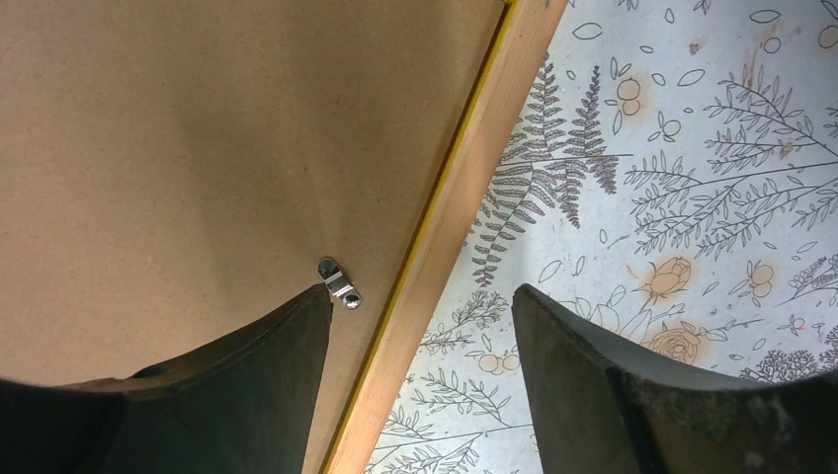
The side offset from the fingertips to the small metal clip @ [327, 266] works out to 35mm to the left.
